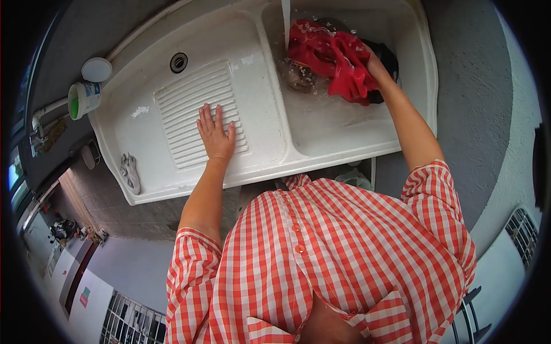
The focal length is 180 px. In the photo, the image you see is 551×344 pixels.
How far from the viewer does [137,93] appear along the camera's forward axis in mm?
422

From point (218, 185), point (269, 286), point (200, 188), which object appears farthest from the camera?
point (218, 185)

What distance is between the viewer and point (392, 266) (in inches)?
5.90

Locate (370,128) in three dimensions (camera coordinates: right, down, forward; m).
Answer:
(0.334, -0.145, 0.568)

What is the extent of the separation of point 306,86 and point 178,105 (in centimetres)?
39.2

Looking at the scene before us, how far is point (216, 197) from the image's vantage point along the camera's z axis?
0.366 m

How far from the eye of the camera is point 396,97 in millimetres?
284

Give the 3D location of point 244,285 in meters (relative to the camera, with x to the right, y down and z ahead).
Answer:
(-0.042, 0.143, 0.175)

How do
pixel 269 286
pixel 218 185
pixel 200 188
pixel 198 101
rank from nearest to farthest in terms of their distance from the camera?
pixel 269 286
pixel 200 188
pixel 218 185
pixel 198 101

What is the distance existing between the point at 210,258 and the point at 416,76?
80.3cm

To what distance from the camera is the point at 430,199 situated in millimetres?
184

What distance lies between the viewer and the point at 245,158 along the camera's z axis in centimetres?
49.4

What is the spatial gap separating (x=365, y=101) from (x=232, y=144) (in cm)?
45.2

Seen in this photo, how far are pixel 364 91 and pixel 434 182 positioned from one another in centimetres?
24.1

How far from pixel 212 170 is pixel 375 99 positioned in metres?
0.560

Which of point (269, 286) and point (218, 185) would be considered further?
point (218, 185)

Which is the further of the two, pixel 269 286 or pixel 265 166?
pixel 265 166

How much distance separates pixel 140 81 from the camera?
1.330 feet

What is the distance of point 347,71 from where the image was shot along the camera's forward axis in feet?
0.953

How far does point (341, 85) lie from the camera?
32.3 centimetres

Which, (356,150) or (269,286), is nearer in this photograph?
(269,286)

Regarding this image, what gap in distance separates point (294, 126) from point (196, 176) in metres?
0.353

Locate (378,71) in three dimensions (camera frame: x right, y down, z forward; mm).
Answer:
(225, -219, 305)
